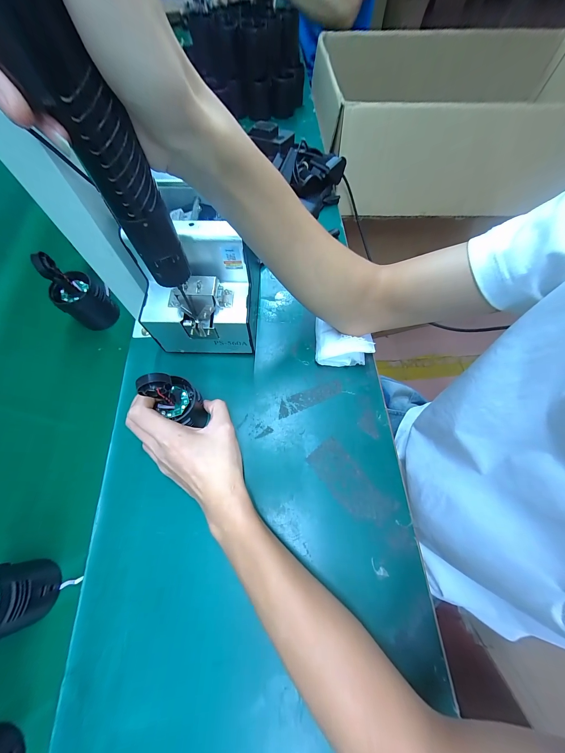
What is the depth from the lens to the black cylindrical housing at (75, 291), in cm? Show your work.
Edge pixels: (30, 259), (118, 320)
Actual size across the line of sight ≈ 14.3 cm
Apparent size = √((118 − 30)² + (320 − 259)²) = 107 px
Focal length ≈ 260 px
Depth = focal length × actual size ÷ apparent size = 260 × 14.3 ÷ 107 = 34.7 cm
